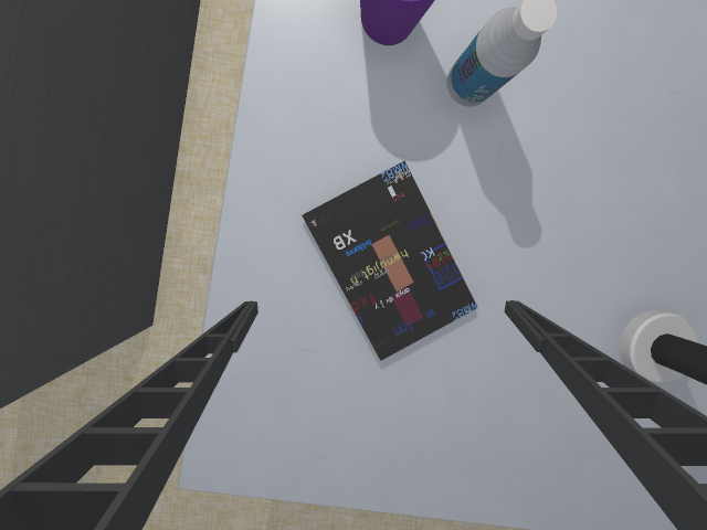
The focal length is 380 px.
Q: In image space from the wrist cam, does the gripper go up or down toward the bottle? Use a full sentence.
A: To point right at the bottle, the image-frame shift for the gripper is up.
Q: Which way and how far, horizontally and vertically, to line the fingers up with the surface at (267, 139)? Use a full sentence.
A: The sideways and vertical offset from the gripper's axis to the surface at (267, 139) is 11.0 cm left and 5.7 cm up.
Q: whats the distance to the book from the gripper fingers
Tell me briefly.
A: Straight-line range from the fingertips to the book: 28.8 cm.
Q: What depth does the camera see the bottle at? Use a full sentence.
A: The bottle has a depth from the camera of 32.9 cm.
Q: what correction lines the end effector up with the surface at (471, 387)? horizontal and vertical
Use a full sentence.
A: To face the surface at (471, 387) head-on, the hand should translate 13.4 cm right and 23.4 cm down.
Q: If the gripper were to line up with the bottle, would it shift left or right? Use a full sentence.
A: For alignment with the bottle, the direction of travel is right.
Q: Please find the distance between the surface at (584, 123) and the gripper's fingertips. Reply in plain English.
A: Straight-line range from the fingertips to the surface at (584, 123): 44.2 cm.
